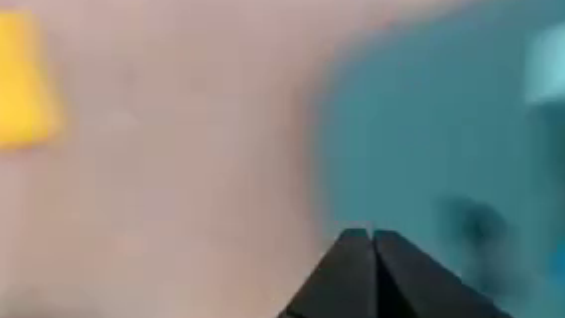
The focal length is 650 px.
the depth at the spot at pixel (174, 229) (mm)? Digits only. 219
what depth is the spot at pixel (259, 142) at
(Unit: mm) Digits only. 236
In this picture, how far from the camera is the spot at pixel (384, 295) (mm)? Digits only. 86
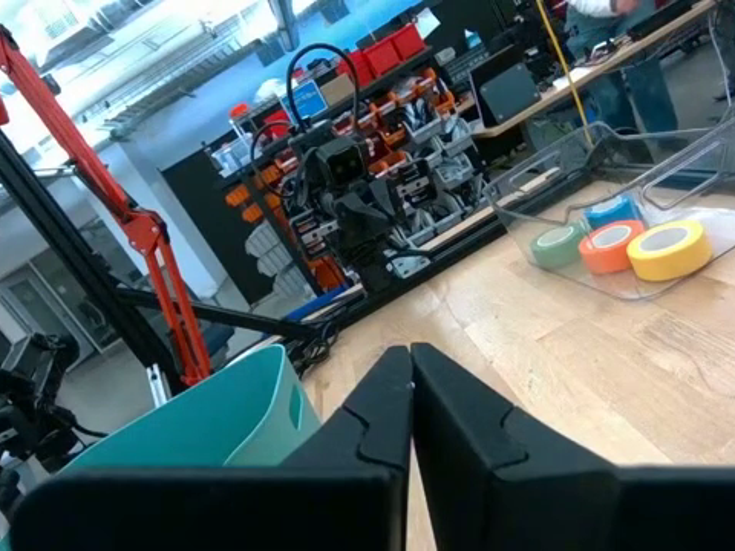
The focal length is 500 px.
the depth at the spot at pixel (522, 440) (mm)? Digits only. 64
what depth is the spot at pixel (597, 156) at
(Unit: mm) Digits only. 635
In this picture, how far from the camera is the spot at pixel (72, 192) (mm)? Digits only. 3980
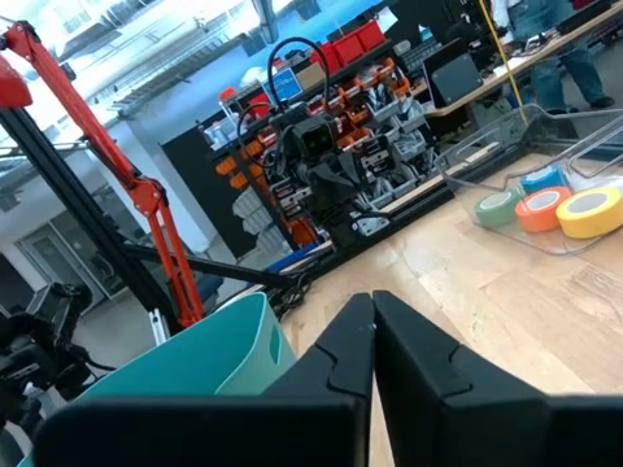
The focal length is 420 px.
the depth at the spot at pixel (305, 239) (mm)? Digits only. 3002
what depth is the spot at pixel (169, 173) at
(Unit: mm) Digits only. 4984
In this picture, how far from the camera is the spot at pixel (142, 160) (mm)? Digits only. 4915
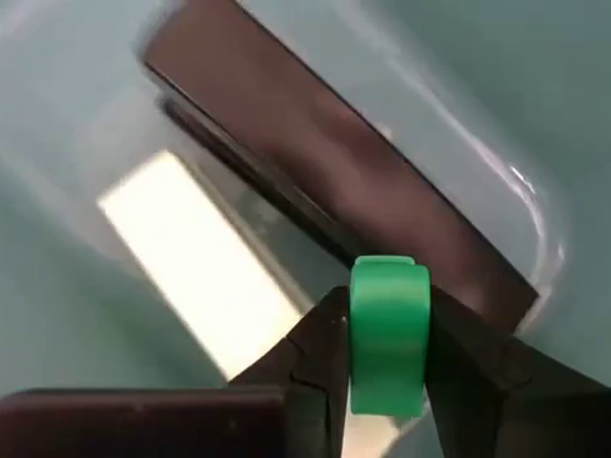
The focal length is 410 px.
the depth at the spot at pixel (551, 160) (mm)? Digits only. 159
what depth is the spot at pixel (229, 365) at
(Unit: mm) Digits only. 116
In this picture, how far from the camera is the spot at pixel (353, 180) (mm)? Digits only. 121
